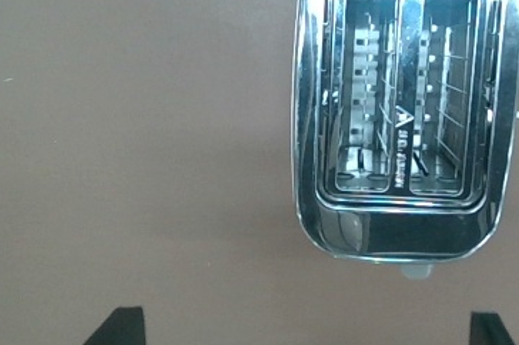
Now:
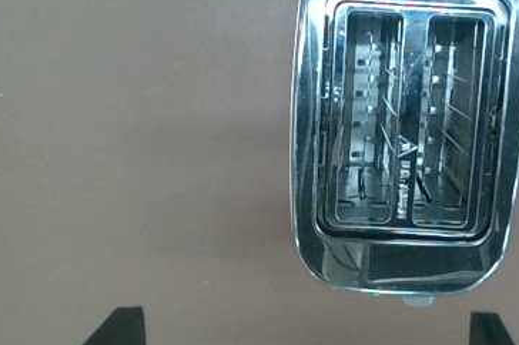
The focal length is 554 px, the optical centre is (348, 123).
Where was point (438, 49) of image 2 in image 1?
[434, 29]
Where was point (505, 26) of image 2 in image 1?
[497, 1]
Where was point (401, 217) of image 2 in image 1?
[399, 186]
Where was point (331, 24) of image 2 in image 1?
[331, 0]
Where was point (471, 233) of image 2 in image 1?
[466, 201]
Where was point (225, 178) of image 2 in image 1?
[228, 161]
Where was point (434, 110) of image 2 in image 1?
[430, 88]
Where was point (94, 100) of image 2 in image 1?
[101, 84]
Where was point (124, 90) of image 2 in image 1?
[130, 75]
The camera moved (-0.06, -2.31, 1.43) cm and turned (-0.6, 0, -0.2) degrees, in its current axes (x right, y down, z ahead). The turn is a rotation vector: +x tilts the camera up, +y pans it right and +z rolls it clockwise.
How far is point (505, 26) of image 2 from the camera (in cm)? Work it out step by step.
Same point in image 1: (497, 1)
Lens distortion: small
With the camera's turn undone = (497, 1) rotated by (0.6, 0, 0.2) degrees = (498, -5)
Parallax in y = -5 - 26 = -31 px
Pixels from centre = -5 - 123 = -128 px
Depth = (focal length × move down - pixels from centre × move ahead) / parallax = (554 × (-2.31) - (-128) × 1.43) / (-31) = (-1279.74 - (-183.04)) / (-31) = -1096.7 / (-31) = 35.4 cm
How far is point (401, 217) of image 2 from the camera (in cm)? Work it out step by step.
Same point in image 1: (399, 186)
Lens distortion: small
With the camera's turn undone = (399, 186) rotated by (0.6, 0, 0.2) degrees = (399, 180)
Parallax in y = 180 - 217 = -37 px
Pixels from centre = 180 - 123 = 57 px
Depth = (focal length × move down - pixels from centre × move ahead) / parallax = (554 × (-2.31) - 57 × 1.43) / (-37) = (-1279.74 - 81.51) / (-37) = -1361.25 / (-37) = 36.8 cm
